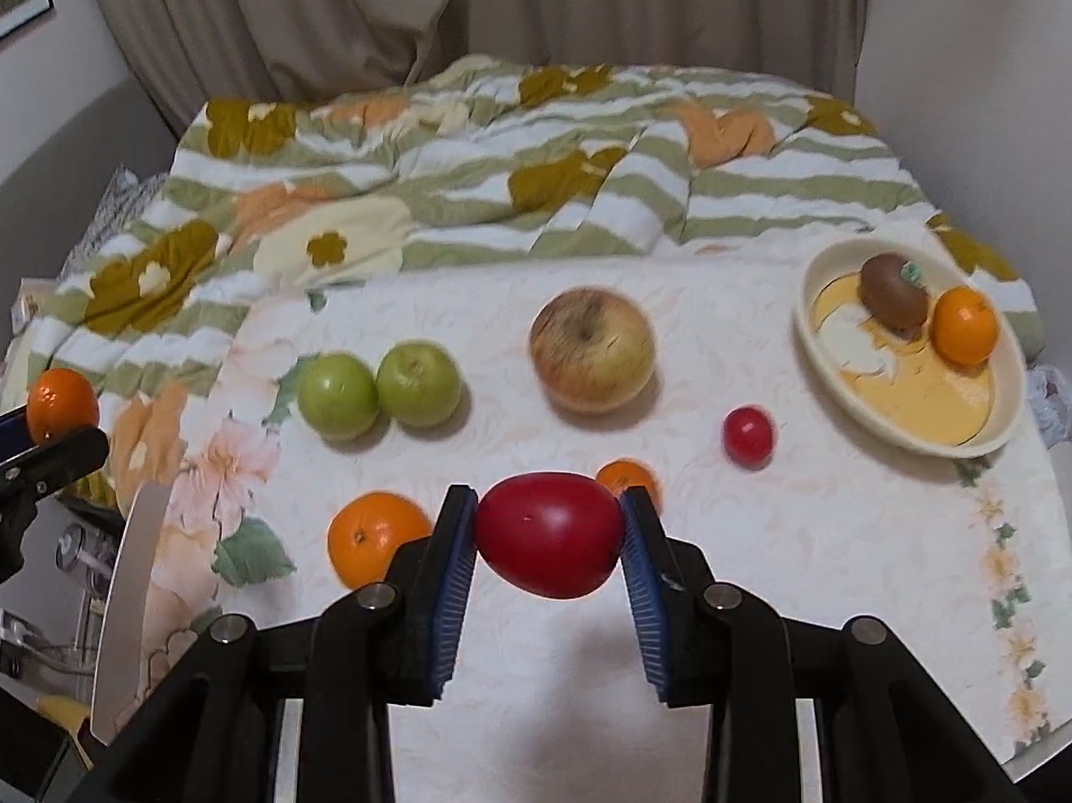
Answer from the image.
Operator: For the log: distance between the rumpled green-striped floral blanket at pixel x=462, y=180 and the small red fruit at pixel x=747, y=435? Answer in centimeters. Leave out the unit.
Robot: 69.9
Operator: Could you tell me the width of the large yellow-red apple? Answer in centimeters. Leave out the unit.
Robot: 7.0
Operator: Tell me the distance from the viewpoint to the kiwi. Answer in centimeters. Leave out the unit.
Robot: 28.5
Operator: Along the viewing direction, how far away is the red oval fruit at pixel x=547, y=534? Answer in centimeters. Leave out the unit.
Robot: 10.3
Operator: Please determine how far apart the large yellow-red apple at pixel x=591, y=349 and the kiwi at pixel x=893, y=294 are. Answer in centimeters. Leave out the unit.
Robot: 22.7
